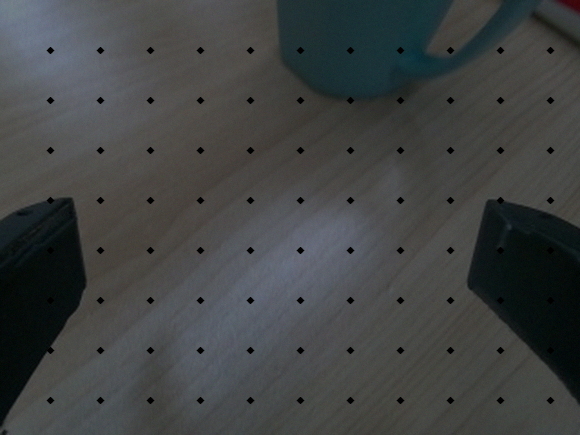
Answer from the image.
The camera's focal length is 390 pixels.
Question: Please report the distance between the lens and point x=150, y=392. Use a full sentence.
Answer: In this image, the depth of point x=150, y=392 is roughly 12.1 centimetres.

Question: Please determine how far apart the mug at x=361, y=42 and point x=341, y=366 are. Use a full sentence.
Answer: Between the mug at x=361, y=42 and point x=341, y=366, the distance is 12.7 centimetres.

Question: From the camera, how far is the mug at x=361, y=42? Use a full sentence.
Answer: The mug at x=361, y=42 sits 16.6 centimetres from the camera.

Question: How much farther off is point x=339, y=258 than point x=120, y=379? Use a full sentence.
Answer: Point x=339, y=258 is more remote from the camera than point x=120, y=379 by 2.9 centimetres.

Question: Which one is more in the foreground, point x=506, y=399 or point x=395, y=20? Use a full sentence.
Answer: The nearer to the camera, of point x=506, y=399 and point x=395, y=20, is point x=506, y=399.

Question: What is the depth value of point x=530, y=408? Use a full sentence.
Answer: Seen from the camera, point x=530, y=408 lies at a depth of 12.9 centimetres.

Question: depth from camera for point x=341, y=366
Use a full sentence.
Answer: Point x=341, y=366 sits 13.0 centimetres from the camera.

